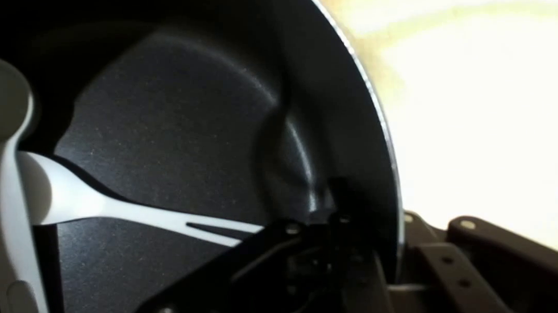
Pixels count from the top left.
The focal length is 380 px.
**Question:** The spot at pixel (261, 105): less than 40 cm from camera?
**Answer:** yes

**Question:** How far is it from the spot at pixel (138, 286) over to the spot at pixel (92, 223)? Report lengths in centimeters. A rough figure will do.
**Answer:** 4 cm

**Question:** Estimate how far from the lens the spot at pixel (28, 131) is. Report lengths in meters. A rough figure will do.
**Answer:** 0.17 m

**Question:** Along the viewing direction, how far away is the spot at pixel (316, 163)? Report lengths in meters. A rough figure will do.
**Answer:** 0.18 m

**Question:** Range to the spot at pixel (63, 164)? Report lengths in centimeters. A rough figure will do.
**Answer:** 18 cm

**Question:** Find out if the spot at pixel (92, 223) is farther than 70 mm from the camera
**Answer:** yes

